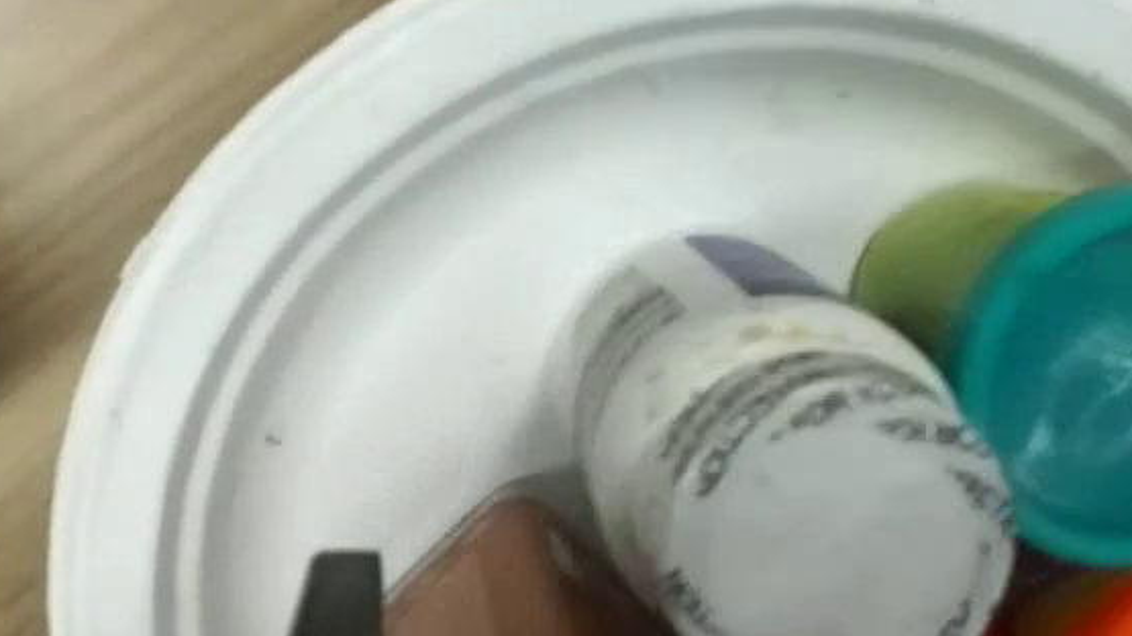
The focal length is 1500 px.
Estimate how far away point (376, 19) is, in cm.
20.7
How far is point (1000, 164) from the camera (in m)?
0.228
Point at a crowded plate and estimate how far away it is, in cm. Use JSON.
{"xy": [410, 251], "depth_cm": 23.1}
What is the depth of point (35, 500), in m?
0.239
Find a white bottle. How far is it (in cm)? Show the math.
Location: (812, 524)
Endpoints: (642, 594), (915, 349)
Apparent size = √((915 − 642)² + (594 − 349)²) = 367 px
Physical size ≈ 4.1 cm
Distance = focal length × physical size / apparent size = 1500 × 4.1 / 367 = 16.8 cm
